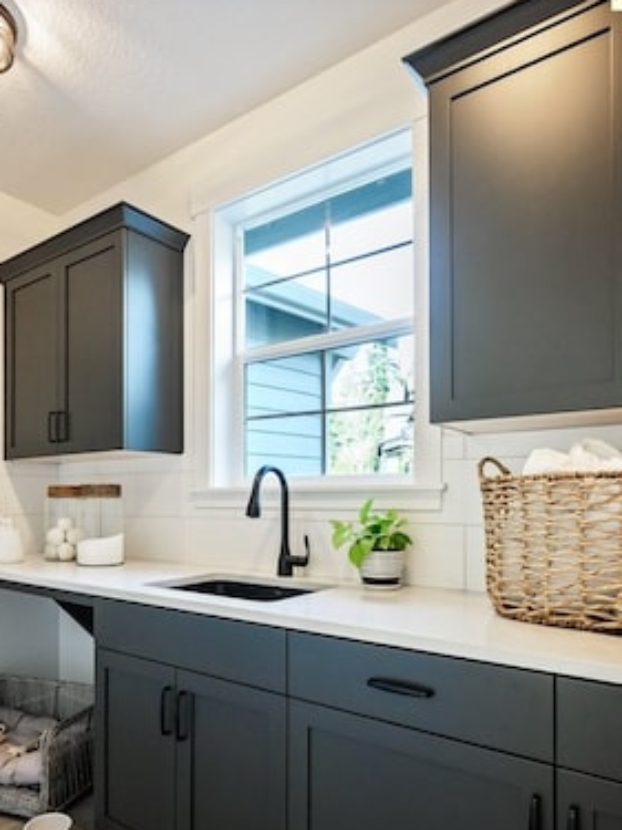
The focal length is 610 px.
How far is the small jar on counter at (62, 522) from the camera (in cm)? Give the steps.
Edge pixels: (65, 484), (61, 561)
Physical size ≈ 37.7 cm
Apparent size = √((65 − 61)² + (561 − 484)²) = 77 px
Depth = focal length × physical size ÷ apparent size = 610 × 37.7 ÷ 77 = 298.7 cm
